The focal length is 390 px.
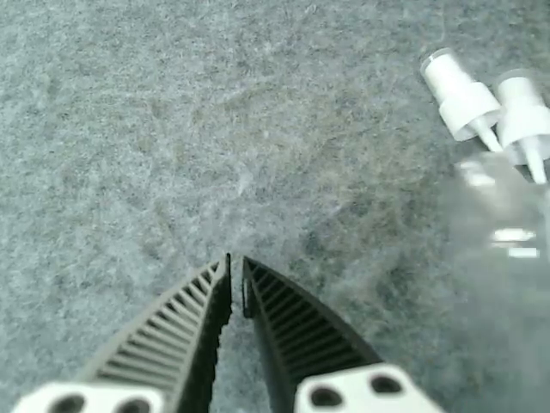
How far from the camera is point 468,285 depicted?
14.3cm

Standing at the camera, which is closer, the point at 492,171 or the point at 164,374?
the point at 164,374

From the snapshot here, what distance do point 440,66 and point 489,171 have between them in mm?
50

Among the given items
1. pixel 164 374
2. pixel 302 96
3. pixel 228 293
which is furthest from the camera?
pixel 302 96

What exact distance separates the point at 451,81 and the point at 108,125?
0.148m

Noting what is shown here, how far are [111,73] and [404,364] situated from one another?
17.4 cm

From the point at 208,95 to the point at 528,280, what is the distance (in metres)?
0.148

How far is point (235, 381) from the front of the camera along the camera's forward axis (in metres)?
0.137

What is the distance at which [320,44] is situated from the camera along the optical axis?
0.180m

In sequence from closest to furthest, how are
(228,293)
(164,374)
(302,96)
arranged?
(164,374) < (228,293) < (302,96)

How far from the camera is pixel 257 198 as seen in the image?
158mm

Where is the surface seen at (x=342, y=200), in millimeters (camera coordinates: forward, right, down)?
(156, 28, -4)

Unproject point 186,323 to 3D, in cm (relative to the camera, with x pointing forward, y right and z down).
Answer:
(9.8, -2.2, 2.9)

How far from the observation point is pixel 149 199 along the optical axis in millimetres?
160

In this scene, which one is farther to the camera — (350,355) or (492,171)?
(492,171)

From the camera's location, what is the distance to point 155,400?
0.235 feet

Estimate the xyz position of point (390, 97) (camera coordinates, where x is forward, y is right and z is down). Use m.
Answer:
(0.169, 0.051, -0.048)

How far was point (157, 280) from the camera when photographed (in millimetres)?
149

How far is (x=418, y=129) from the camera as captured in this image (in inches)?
6.45

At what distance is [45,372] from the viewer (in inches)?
5.56

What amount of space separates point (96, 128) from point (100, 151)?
1.1 centimetres

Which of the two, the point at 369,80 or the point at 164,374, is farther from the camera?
the point at 369,80

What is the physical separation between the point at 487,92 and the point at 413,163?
41mm
